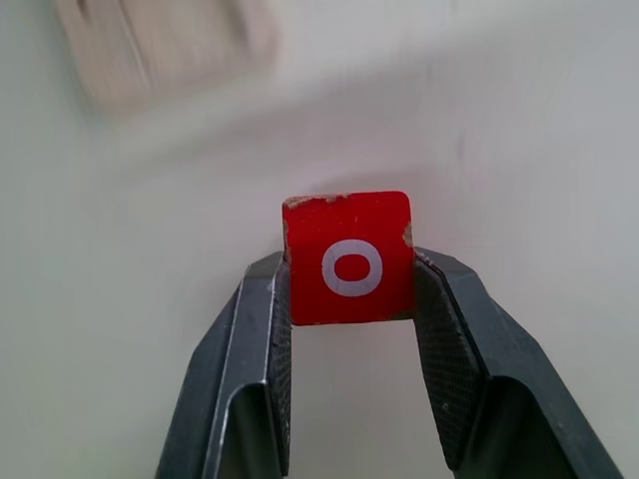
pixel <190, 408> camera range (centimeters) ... 5.8
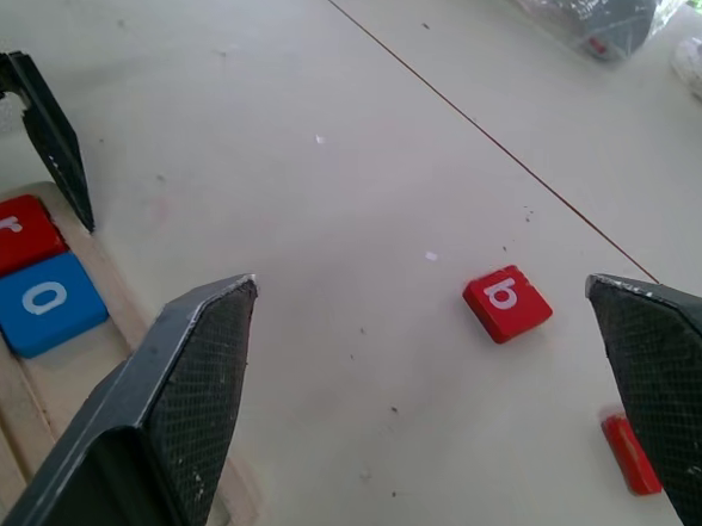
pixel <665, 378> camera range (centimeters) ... 7.6
